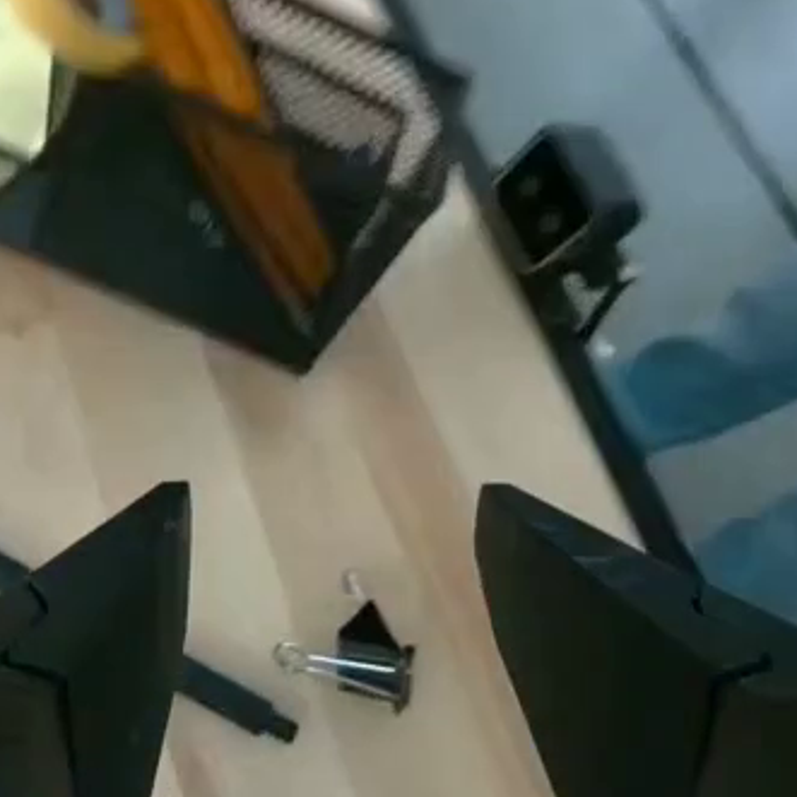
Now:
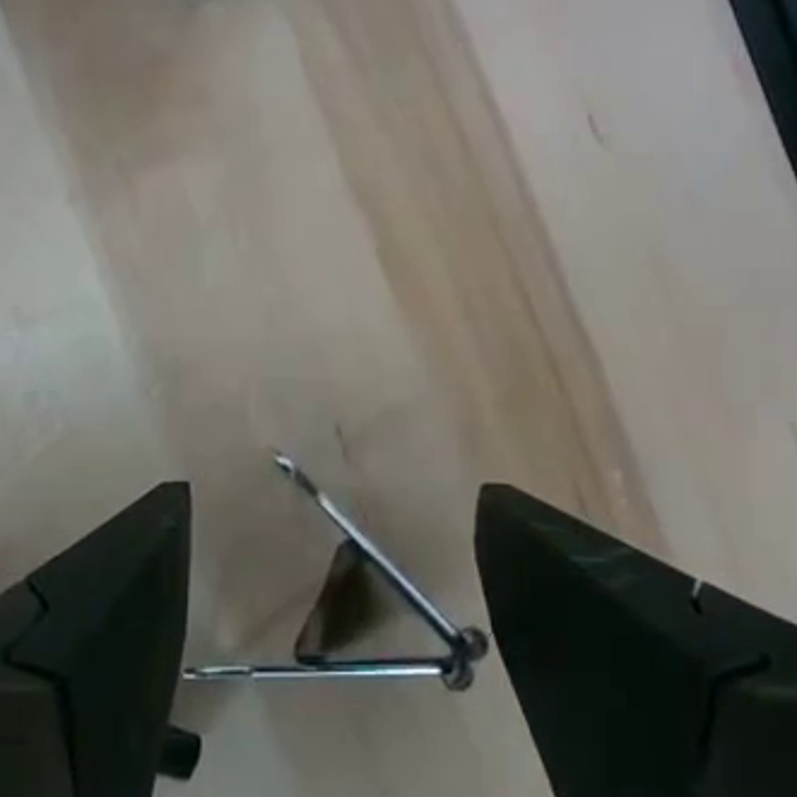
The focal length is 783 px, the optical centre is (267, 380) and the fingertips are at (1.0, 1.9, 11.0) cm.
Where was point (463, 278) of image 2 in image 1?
[424, 513]
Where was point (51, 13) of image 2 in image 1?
[235, 383]
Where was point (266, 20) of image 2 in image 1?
[330, 390]
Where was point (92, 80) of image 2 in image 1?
[251, 414]
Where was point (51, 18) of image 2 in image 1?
[235, 385]
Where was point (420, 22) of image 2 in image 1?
[401, 392]
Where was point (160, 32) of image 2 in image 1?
[282, 393]
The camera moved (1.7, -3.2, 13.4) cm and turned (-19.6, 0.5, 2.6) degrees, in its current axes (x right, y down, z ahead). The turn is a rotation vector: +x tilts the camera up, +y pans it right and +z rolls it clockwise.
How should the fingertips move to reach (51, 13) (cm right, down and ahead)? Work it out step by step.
Same point in image 1: (235, 383)
Lens distortion: small
Corrected for the turn = (235, 383) rotated by (19.6, -0.5, -2.6) degrees = (220, 106)
Disparity in x = 220 - 51 = 169 px
Pixels from centre = 220 - 267 = -47 px
Depth = (focal length * move right - pixels from centre * move ahead) / disparity = (783 * 1.7 - (-47) * 13.4) / 169 = (1331.1 - (-629.8)) / 169 = 1960.9 / 169 = 11.6 cm
Right of the camera = (x - centre x) * depth / focal length = (51 - 267) * 11.6 / 783 = -3.2 cm
Down from the camera = (y - centre y) * depth / focal length = (13 - 380) * 11.6 / 783 = -5.4 cm
From the fingertips = (right, down, depth) - fingertips = (-3.2, -5.4, 11.6) - (1.0, 1.9, 11.0) = (-4.2, -7.3, 0.6) cm
If I closed now, would that point be between the fingertips? no
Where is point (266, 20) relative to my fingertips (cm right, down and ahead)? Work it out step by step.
Same point in image 1: (330, 390)
Lens distortion: small
Corrected for the turn = (330, 390) rotated by (19.6, -0.5, -2.6) degrees = (321, 110)
Disparity in y = 110 - 20 = 90 px
Pixels from centre = 110 - 380 = -270 px
Depth = (focal length * move down - pixels from centre * move ahead) / disparity = (783 * (-3.2) - (-270) * 13.4) / 90 = (-2505.6 - (-3618)) / 90 = 1112.4 / 90 = 12.4 cm
Right of the camera = (x - centre x) * depth / focal length = (266 - 267) * 12.4 / 783 = 0.0 cm
Down from the camera = (y - centre y) * depth / focal length = (20 - 380) * 12.4 / 783 = -5.7 cm
From the fingertips = (right, down, depth) - fingertips = (0.0, -5.7, 12.4) - (1.0, 1.9, 11.0) = (-1.0, -7.6, 1.4) cm
If I closed now, would that point be between the fingertips? no
